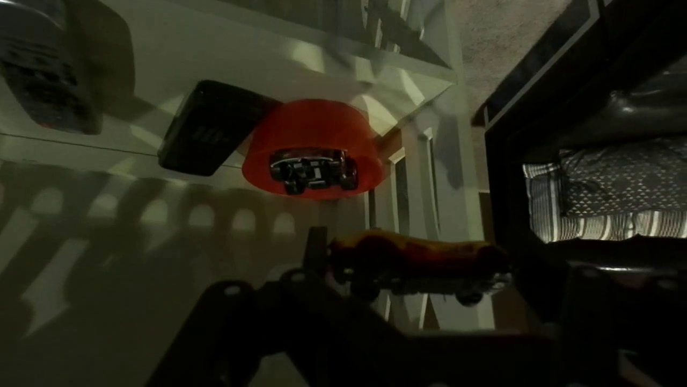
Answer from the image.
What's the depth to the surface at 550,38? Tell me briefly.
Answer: 119.7 centimetres or so.
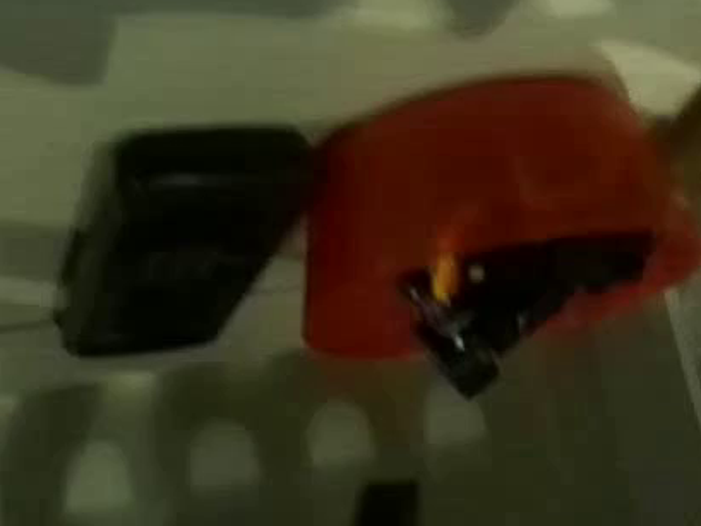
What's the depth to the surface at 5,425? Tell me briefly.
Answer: 45.6 centimetres or so.
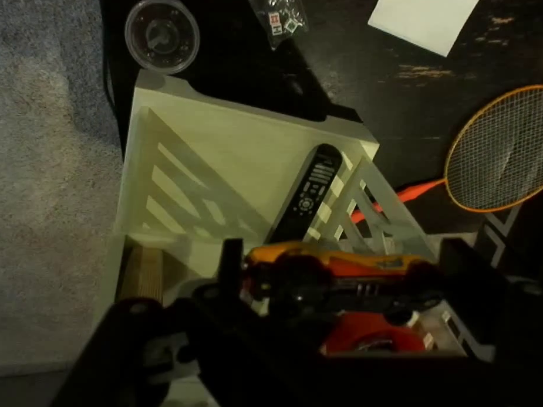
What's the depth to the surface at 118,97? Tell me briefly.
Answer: 71.1 centimetres or so.
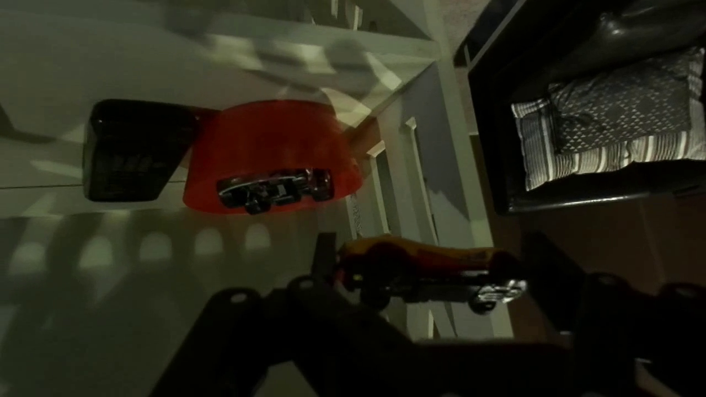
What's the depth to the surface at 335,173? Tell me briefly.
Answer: 26.0 centimetres or so.
